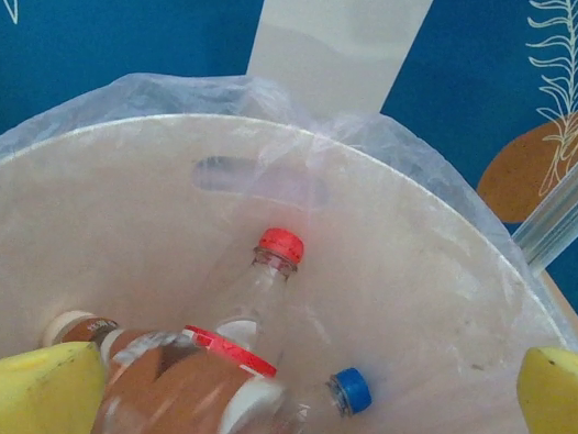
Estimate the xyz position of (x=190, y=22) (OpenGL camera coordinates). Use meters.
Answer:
(-0.071, 0.140, -0.311)

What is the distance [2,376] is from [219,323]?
0.580 ft

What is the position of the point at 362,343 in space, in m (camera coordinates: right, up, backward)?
(0.053, -0.091, -0.311)

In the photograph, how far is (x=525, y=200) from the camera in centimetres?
49.6

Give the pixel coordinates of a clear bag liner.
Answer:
[175, 96]

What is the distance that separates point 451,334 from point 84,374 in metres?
0.212

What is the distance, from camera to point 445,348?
251 millimetres

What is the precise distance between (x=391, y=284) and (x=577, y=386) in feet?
0.673

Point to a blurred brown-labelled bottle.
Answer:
(175,403)

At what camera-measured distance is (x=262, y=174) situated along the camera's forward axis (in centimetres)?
26.8

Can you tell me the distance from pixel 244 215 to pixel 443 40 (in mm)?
217

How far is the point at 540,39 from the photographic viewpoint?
351 millimetres

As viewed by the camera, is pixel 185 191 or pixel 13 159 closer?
pixel 13 159

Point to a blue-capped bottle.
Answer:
(351, 389)

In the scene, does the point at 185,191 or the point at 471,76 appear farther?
the point at 471,76

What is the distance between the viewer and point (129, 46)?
1.043 feet

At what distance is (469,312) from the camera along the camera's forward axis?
235mm

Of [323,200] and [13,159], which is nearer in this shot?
[13,159]

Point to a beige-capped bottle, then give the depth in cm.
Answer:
(65, 327), 24.1 cm

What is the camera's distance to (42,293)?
0.224 metres

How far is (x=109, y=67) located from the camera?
1.072 feet

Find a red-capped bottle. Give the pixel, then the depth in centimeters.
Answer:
[280, 246], 28.3 centimeters
